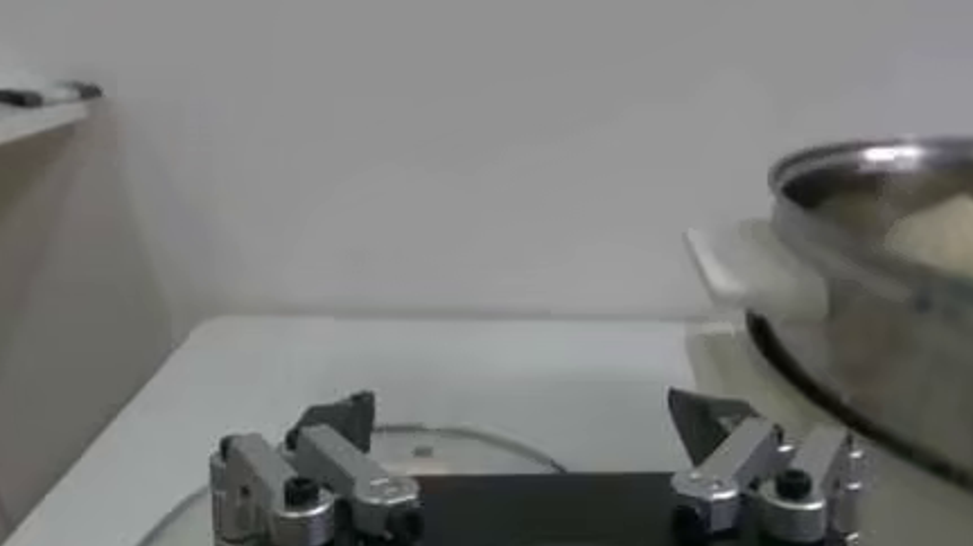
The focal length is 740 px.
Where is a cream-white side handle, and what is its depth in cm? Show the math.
Location: (757, 276)
Endpoints: (696, 269), (813, 269)
Size in the image = 813 - 696 = 117 px
Physical size ≈ 4.6 cm
Distance from the camera = focal length * physical size / size in the image = 740 * 4.6 / 117 = 29.1 cm
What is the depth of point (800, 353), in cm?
30.6
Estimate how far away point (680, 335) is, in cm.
68.1
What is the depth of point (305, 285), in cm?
71.6
